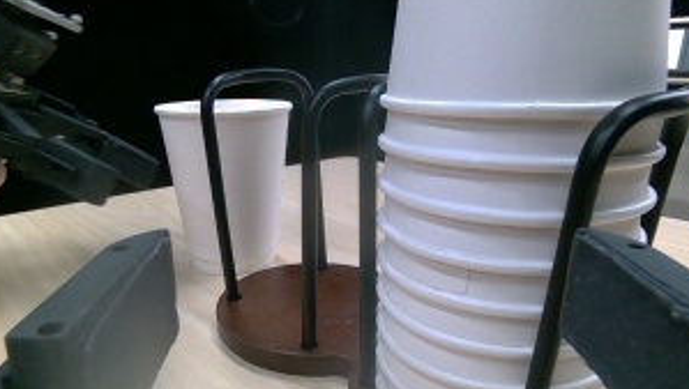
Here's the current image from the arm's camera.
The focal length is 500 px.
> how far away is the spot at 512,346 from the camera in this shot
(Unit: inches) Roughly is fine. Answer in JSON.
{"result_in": 6}
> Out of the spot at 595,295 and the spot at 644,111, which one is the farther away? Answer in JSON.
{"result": "spot at 644,111"}
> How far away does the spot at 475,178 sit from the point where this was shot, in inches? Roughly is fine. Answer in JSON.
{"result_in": 5}
